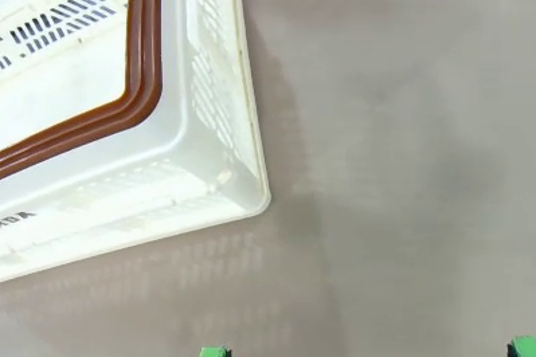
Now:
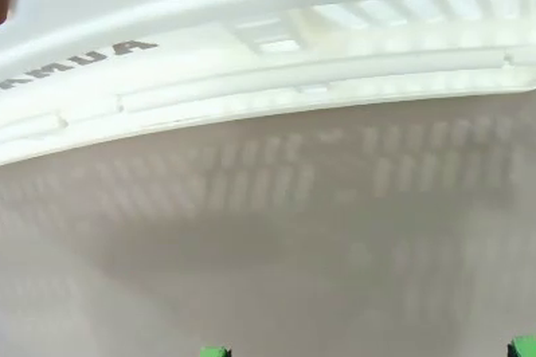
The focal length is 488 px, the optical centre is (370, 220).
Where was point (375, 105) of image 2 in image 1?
[177, 236]
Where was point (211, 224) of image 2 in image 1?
[101, 313]
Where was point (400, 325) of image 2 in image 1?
out of view
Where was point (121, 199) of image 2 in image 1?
[58, 301]
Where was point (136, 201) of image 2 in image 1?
[65, 302]
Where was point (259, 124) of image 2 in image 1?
[121, 254]
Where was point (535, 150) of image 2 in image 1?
[268, 249]
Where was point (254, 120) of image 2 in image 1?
[119, 252]
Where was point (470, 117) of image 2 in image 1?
[228, 235]
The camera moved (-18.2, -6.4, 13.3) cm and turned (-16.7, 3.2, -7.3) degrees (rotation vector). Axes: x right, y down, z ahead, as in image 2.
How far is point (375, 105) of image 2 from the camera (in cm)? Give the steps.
In image 1: (177, 236)
Lens distortion: too large to triangulate
Depth: about 23.7 cm
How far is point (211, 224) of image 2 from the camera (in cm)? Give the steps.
In image 1: (101, 313)
Lens distortion: too large to triangulate
Depth: about 24.4 cm
